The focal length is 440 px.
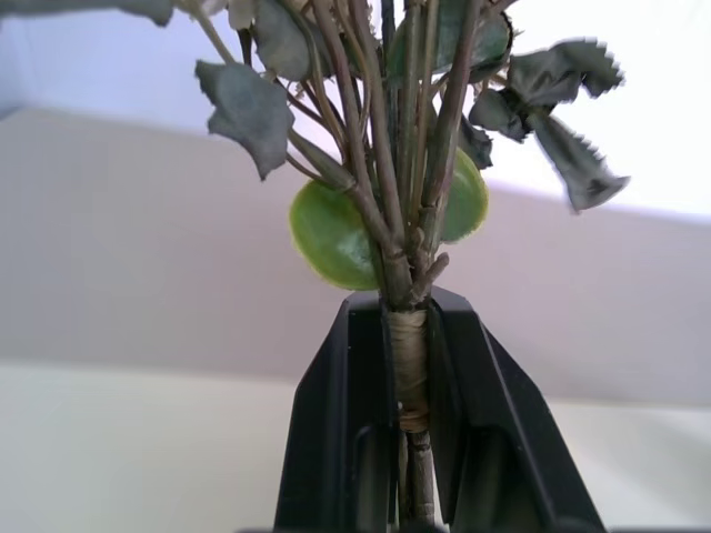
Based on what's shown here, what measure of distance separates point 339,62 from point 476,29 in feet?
0.092

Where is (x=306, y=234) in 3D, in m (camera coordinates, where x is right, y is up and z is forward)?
(-0.010, 0.007, 0.091)

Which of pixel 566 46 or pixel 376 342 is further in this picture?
pixel 566 46

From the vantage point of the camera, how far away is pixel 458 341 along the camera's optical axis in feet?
0.244

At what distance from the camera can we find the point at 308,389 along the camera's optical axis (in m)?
0.068

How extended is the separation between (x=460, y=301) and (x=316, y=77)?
1.98 inches

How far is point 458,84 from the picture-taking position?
0.272 ft

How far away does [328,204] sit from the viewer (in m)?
0.090

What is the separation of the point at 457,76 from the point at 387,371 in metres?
0.056

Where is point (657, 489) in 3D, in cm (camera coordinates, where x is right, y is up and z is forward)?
(21.6, -15.8, 31.0)

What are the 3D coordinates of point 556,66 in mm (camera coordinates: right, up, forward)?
(46, 46, 99)

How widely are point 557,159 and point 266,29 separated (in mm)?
71

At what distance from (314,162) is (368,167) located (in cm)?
1.0

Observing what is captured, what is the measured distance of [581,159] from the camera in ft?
0.333

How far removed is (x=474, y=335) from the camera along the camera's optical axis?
7.5cm

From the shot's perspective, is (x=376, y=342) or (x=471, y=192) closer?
(x=376, y=342)

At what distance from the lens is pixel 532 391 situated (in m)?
0.066

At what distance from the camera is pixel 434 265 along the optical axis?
85 millimetres

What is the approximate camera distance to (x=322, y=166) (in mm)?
84

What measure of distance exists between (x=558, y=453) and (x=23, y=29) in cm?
68.2
